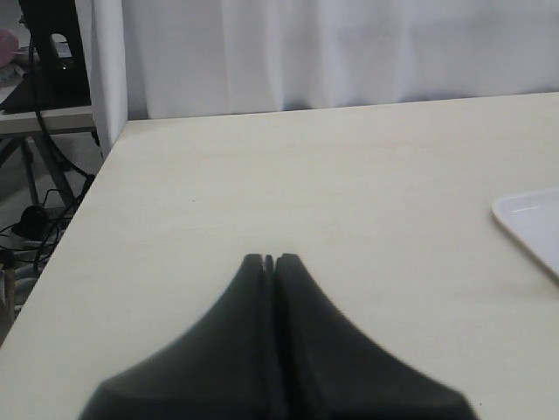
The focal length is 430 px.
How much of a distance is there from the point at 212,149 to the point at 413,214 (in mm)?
285

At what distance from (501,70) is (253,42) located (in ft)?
1.219

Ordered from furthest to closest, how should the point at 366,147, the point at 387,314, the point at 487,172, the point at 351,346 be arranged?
the point at 366,147 > the point at 487,172 > the point at 387,314 > the point at 351,346

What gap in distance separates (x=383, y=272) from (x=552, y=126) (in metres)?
0.368

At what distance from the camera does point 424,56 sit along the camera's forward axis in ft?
2.098

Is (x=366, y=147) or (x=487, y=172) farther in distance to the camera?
(x=366, y=147)

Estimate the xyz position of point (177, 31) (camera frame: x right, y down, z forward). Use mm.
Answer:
(-143, -226, 617)

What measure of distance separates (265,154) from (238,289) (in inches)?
18.89

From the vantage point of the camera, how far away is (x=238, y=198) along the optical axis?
48.8cm

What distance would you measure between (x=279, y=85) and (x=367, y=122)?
0.145m

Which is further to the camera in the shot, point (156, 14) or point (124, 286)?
point (156, 14)

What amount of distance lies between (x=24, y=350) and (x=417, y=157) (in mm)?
448

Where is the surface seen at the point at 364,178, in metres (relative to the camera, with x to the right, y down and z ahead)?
(0.101, -0.015, 0.501)

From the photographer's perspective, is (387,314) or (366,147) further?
(366,147)

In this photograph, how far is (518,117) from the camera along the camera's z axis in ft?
1.965

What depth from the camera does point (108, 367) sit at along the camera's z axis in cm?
31.5

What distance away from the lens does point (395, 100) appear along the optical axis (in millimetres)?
672

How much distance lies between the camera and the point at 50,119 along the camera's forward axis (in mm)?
726

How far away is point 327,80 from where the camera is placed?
2.128ft

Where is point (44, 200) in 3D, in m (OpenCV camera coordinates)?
(-0.772, 0.034, 1.438)

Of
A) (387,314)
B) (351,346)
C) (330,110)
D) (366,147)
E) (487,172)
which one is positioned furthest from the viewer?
(330,110)

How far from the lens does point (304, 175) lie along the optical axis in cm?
51.8

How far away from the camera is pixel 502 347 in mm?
300
